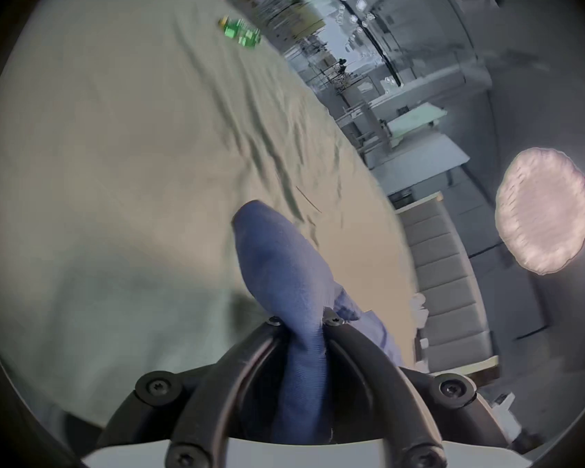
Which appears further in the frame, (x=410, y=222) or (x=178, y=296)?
(x=410, y=222)

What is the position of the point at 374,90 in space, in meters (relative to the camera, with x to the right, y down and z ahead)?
(2.893, -5.171, 5.397)

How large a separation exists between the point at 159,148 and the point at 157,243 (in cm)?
10.2

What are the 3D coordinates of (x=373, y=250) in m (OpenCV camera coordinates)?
(0.251, 0.054, 0.579)

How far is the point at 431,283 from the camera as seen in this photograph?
928 mm

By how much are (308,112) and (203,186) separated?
569 millimetres

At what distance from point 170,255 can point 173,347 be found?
0.255 ft

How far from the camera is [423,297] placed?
32.04 inches

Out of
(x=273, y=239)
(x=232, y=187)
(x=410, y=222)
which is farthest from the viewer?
(x=410, y=222)

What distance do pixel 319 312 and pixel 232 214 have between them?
6.51 inches

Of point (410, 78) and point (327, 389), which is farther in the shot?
point (410, 78)

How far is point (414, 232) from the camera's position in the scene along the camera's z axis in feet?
3.843

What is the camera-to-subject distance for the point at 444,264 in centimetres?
92.0

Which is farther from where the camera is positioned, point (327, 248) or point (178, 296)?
point (327, 248)

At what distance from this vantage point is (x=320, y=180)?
1.474 ft

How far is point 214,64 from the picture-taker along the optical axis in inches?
10.74

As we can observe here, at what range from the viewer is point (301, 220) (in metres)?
0.327

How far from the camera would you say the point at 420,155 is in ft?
9.208

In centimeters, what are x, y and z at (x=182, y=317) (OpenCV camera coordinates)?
(-9.3, 7.1, 14.1)

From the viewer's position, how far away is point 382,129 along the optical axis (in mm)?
2788

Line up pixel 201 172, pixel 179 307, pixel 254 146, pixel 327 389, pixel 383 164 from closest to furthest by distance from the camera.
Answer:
pixel 327 389 < pixel 179 307 < pixel 201 172 < pixel 254 146 < pixel 383 164

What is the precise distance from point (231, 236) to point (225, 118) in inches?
7.50

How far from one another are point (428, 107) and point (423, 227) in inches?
159.11
